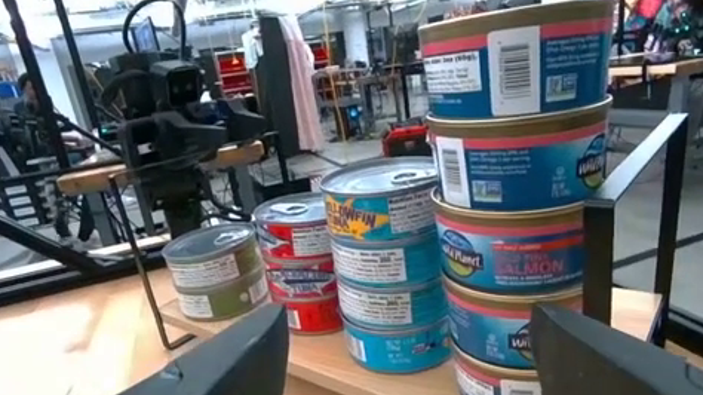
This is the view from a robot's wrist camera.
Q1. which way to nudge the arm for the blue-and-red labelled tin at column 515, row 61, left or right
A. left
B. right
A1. B

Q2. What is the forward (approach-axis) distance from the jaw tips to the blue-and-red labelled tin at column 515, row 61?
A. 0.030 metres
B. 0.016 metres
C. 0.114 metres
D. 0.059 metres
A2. C

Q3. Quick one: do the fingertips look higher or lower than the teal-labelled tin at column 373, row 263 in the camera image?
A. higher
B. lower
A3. B

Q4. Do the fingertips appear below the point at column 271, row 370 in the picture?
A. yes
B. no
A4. B

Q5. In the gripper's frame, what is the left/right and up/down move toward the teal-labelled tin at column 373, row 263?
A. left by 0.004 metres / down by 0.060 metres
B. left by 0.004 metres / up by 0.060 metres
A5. A

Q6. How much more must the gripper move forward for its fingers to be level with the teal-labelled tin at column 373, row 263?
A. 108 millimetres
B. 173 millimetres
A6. B

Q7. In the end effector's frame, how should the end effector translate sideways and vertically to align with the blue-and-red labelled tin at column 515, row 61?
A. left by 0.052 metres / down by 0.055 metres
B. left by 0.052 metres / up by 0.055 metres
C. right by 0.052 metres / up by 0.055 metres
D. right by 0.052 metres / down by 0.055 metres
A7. C

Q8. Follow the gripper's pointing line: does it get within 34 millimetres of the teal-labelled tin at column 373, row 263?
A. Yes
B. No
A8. B

